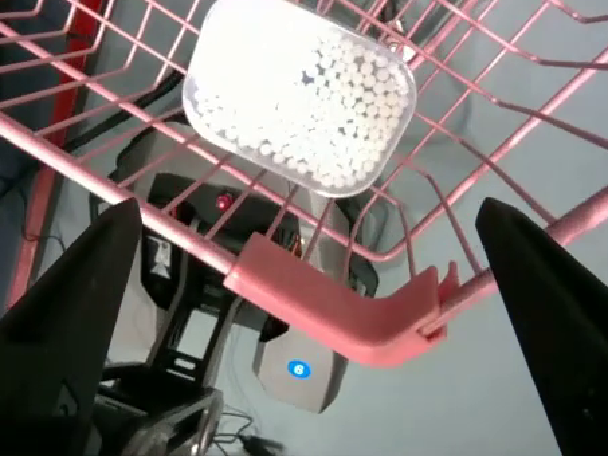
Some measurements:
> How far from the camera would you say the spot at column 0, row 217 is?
Estimated at 111.7 centimeters.
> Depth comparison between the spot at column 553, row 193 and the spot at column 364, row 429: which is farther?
the spot at column 364, row 429
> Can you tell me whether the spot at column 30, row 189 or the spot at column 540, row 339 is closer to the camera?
That's the spot at column 540, row 339.
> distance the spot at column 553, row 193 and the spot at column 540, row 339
Around 87.0 centimeters, point to point.
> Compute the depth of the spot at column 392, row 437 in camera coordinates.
Somewhere near 137.6 centimeters.
